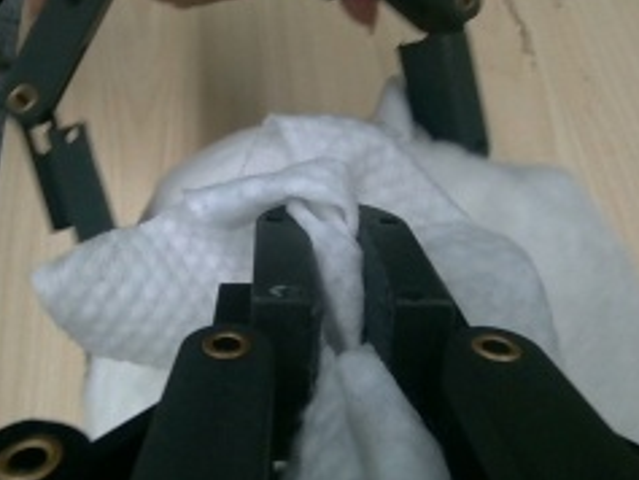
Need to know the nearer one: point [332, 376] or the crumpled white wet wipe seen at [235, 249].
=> Should be point [332, 376].
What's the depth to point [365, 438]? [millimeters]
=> 73 mm.
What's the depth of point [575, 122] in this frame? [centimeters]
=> Around 27.8 cm.
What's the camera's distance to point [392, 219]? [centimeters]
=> The depth is 10.4 cm.
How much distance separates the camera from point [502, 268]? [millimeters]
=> That's 101 mm.
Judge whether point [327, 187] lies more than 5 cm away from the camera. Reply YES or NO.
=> YES.
